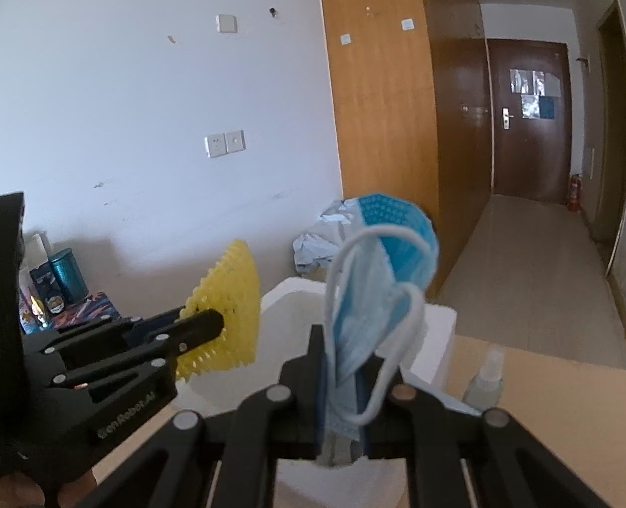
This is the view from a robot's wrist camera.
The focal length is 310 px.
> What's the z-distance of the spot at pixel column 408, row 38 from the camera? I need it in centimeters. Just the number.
112.7
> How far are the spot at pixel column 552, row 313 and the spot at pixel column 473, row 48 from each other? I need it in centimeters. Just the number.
219.5
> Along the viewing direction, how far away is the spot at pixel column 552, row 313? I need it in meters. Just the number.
1.296
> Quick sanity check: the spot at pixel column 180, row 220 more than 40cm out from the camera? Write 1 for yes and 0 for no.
1
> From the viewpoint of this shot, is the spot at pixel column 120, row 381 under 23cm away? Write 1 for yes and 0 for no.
1
